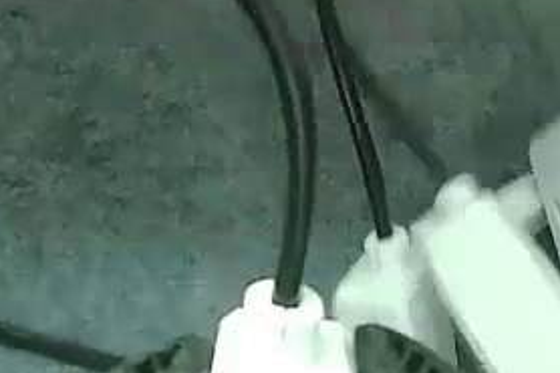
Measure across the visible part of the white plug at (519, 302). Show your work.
True size ≈ 2.4 cm
Edge pixels: (468, 338), (558, 277)
Apparent size = √((558 − 468)² + (338 − 277)²) = 109 px
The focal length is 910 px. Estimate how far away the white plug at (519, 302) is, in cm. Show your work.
Distance from the camera = focal length × true size ÷ apparent size = 910 × 2.4 ÷ 109 = 20.0 cm
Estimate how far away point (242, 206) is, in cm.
28.0
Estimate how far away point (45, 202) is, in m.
0.30
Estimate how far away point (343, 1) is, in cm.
30.4
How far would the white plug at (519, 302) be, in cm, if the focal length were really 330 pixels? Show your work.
Distance from the camera = focal length × true size ÷ apparent size = 330 × 2.4 ÷ 109 = 7.3 cm
